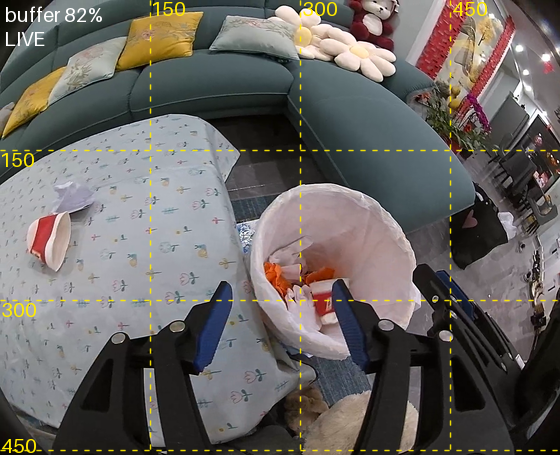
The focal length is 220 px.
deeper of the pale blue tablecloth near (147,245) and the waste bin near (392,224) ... The waste bin.
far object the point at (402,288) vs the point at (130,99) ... The point at (130,99).
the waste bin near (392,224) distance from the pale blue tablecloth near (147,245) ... 372 millimetres.
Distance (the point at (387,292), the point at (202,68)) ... 987 millimetres.
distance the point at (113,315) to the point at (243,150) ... 966 millimetres.
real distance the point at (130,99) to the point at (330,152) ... 794 millimetres.
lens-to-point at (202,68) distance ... 671 millimetres.
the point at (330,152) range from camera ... 650 millimetres.
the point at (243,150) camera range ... 1020 millimetres.
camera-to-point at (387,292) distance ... 323 millimetres.
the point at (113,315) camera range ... 190 millimetres.
